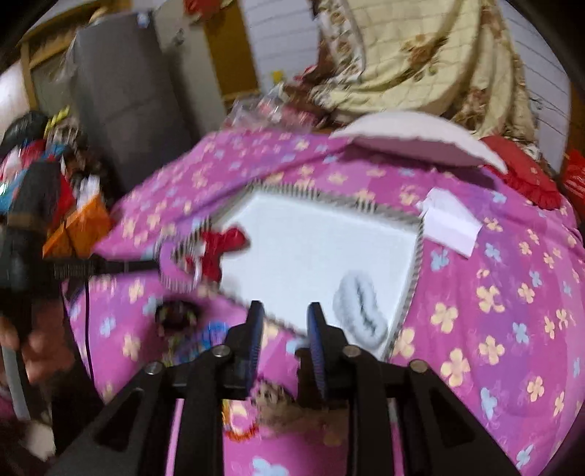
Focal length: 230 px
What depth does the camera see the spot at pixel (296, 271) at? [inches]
Maybe 12.0 in.
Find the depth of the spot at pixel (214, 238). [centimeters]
Maybe 35.3 cm.
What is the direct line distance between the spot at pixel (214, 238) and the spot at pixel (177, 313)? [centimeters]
Roughly 13.4 cm in a straight line.
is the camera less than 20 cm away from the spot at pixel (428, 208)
No
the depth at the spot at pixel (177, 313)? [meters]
0.278 m.
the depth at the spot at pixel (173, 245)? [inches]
The depth is 15.8 in.
